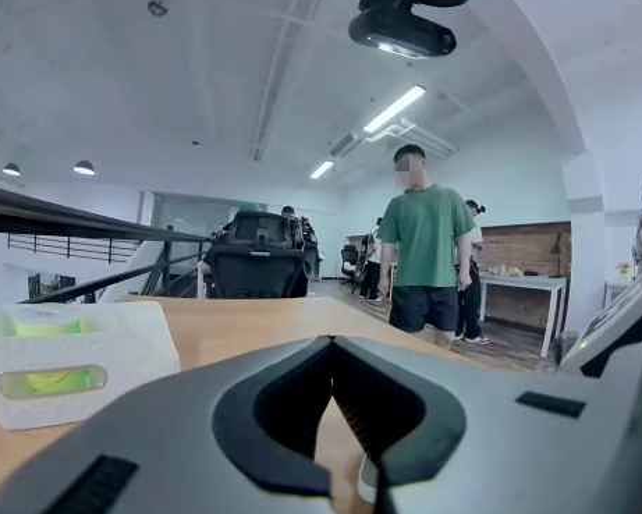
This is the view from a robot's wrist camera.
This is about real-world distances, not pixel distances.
How far from the spot at (481, 128) is the spot at (305, 144)? Reply in plain English. My estimate is 3.55m.
Are the camera and the spot at (191, 74) more than 6m apart? Write 1 for yes and 0 for no. 0
how far between the spot at (346, 78) and the spot at (219, 85)
Reply in plain English. About 2.12m, straight-line.
